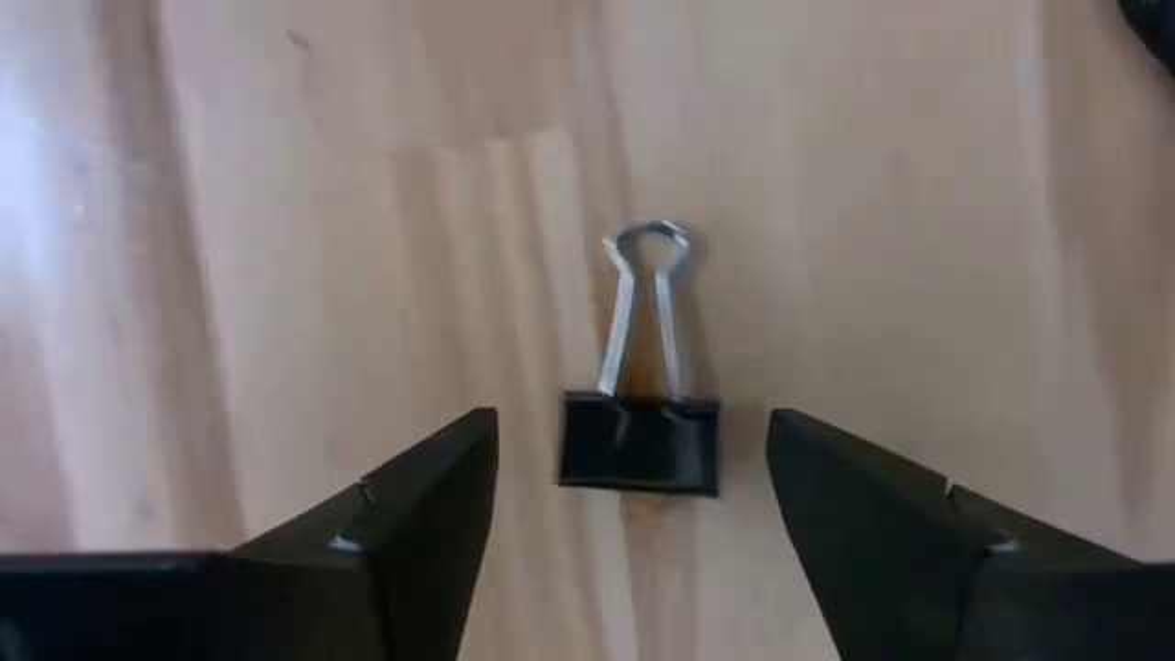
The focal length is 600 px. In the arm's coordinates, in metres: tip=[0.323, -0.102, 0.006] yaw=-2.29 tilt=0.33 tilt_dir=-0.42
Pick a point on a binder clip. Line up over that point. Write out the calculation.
Binder clip: pixel (639, 432)
Spot straight below the gripper: (647, 418)
Offset right in the image ≈ -0.002 m
Offset up in the image ≈ -0.004 m
Image right, in the arm's axes = (cos(yaw), sin(yaw)) = (cos(-2.29), sin(-2.29)) = (-0.659, -0.752)
Image up, in the arm's axes = (-sin(yaw), cos(yaw)) = (0.752, -0.659)
Move = offset right × image right + offset up × image up = -0.002 × (-0.659, -0.752) + (-0.004) × (0.752, -0.659) = (-0.002, 0.004) m
Goal = tip + move = (0.323, -0.102) + (-0.002, 0.004) = (0.321, -0.098) m
Distance to move = √((-0.002)² + 0.004²) = 0.004 m
Already lined up (within 0.02 m)? 0.004 < 0.02, so yes
